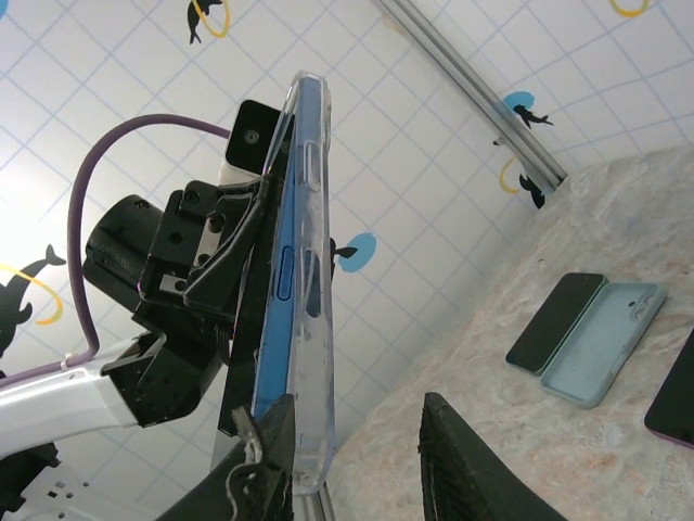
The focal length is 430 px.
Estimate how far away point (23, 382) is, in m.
0.35
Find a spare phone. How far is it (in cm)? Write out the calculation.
Pixel: (553, 320)
Opposite edges: (521, 367), (588, 274)
Apparent size = √((588 - 521)² + (367 - 274)²) = 115 px
Actual size ≈ 14.4 cm
Distance = focal length · actual size / apparent size = 430 · 14.4 / 115 = 53.8 cm
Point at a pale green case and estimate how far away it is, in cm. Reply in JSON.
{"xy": [605, 342], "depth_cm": 43.5}
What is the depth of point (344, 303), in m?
0.78
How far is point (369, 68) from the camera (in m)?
0.76
